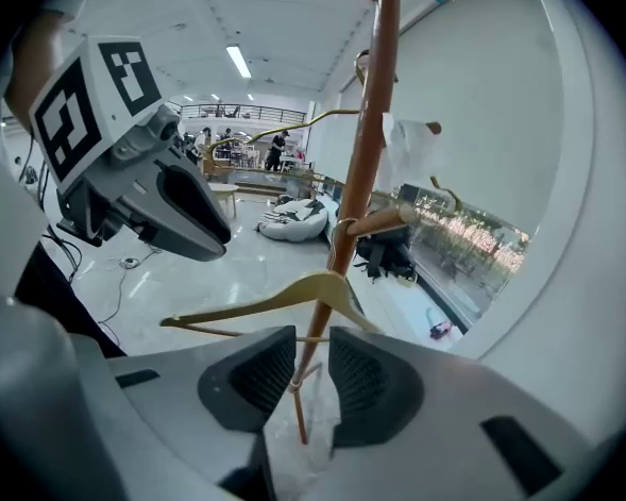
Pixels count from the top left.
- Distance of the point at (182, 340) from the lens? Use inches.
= 25.7
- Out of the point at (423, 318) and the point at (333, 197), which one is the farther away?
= point at (333, 197)
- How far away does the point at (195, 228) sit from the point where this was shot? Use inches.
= 4.7
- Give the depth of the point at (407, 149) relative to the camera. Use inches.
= 5.3
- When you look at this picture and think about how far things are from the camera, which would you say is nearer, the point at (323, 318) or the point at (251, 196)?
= point at (323, 318)
